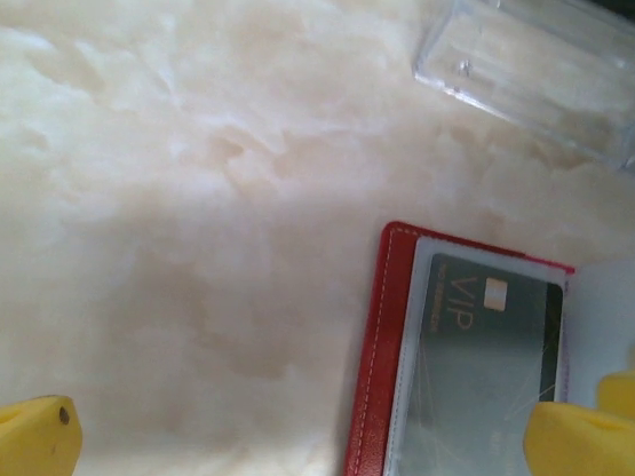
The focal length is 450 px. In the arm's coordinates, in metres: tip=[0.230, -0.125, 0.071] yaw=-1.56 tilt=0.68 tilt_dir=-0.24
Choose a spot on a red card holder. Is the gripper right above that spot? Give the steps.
Red card holder: pixel (371, 407)
Where the gripper would land: (266, 394)
Offset right in the image ≈ 0.035 m
Offset up in the image ≈ -0.004 m
Image right, in the arm's axes = (cos(yaw), sin(yaw)) = (cos(-1.56), sin(-1.56)) = (0.011, -1.000)
Image up, in the arm's axes = (-sin(yaw), cos(yaw)) = (1.000, 0.011)
Move = offset right × image right + offset up × image up = 0.035 × (0.011, -1.000) + (-0.004) × (1.000, 0.011) = (-0.004, -0.035) m
New position = tip + move = (0.230, -0.125) + (-0.004, -0.035) = (0.226, -0.160) m
Length of the move = √((-0.004)² + (-0.035)²) = 0.035 m
Lined up (within 0.02 m)? 0.035 ≥ 0.02, so no
